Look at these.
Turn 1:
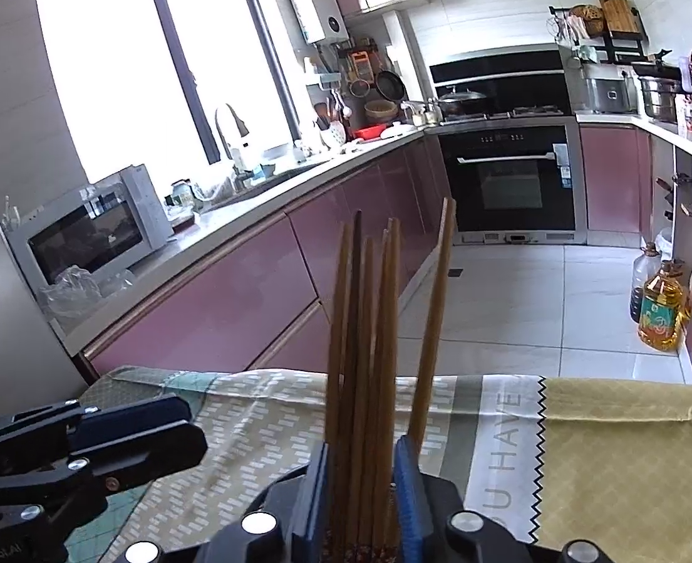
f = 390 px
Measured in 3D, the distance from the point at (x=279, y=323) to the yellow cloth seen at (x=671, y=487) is 40.8 in.
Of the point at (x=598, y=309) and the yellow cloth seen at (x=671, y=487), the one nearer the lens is the yellow cloth seen at (x=671, y=487).
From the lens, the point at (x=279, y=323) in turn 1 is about 43.7 in away.
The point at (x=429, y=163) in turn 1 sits 87.8 in from the camera.
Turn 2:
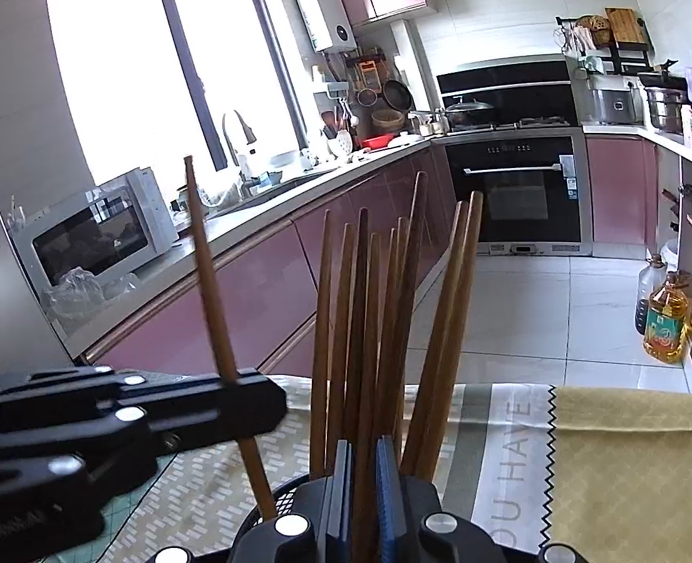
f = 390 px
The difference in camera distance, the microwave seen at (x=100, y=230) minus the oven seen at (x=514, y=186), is -49.2 in.
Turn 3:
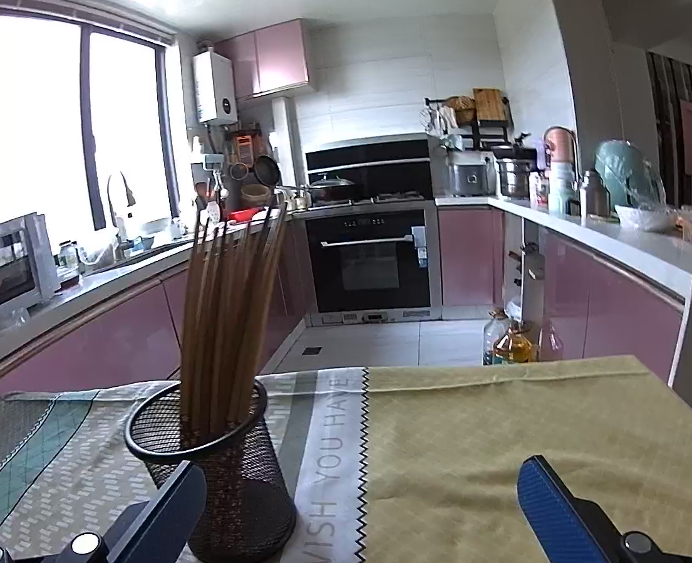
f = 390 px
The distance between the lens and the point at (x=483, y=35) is 93.5 in.
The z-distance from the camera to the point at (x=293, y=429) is 12.6 in.
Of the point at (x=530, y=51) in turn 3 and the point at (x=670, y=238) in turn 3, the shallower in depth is the point at (x=670, y=238) in turn 3.
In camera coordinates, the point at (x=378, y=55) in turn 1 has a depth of 97.3 in.
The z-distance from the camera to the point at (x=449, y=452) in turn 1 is 10.0 in.
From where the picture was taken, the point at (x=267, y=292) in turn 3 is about 9.4 in away.
